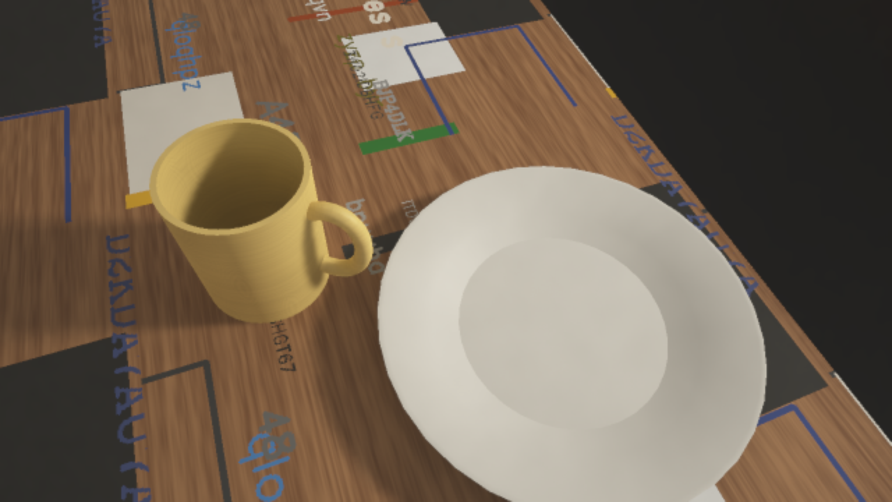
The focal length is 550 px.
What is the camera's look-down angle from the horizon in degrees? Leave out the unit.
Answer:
56
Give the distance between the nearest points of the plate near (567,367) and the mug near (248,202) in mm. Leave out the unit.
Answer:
12
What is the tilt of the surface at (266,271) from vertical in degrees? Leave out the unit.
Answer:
0
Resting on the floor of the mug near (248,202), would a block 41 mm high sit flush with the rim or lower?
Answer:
Yes
